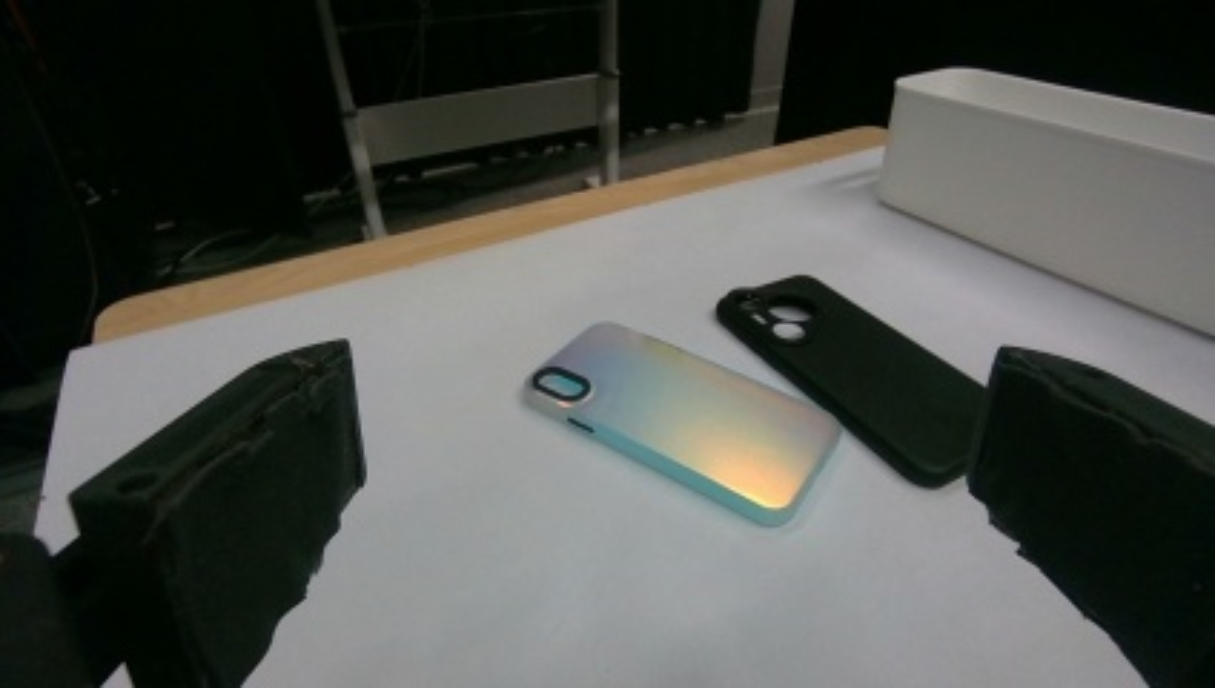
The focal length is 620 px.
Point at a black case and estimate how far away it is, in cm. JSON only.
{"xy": [901, 397], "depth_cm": 30.5}
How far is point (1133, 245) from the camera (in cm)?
36.9
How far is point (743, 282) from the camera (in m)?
0.41
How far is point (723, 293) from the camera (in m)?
0.40
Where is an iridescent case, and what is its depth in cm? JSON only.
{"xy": [723, 434], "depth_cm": 28.5}
